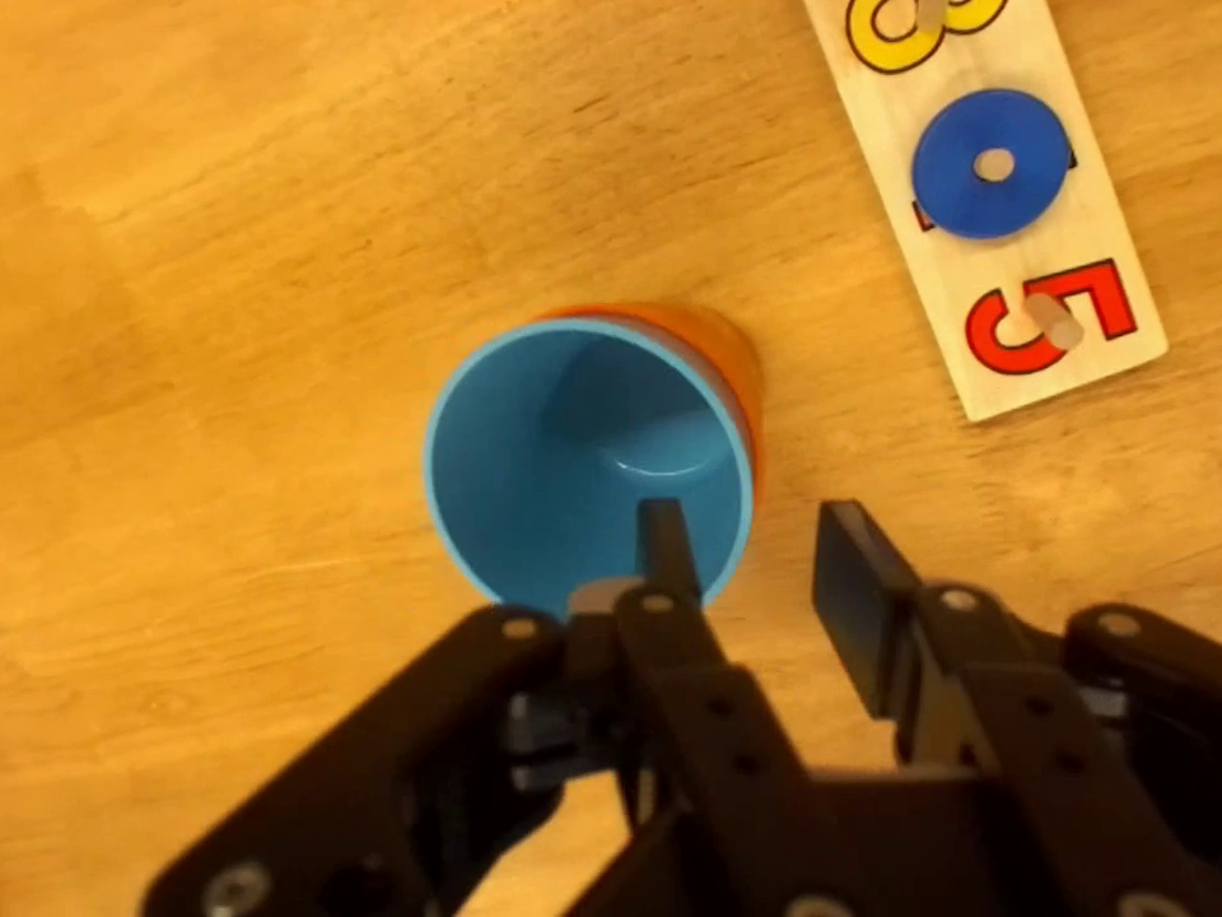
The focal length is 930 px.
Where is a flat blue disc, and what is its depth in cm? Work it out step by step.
Position in the image: (987, 204)
Edge pixels: (938, 113), (1041, 215)
Span in the image = √((1041 - 938)² + (215 - 113)²) = 145 px
Real span ≈ 3.8 cm
Depth = focal length · real span / span in the image = 930 · 3.8 / 145 = 24.4 cm
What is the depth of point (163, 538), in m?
0.39
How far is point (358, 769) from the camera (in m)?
0.09
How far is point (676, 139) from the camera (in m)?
0.29
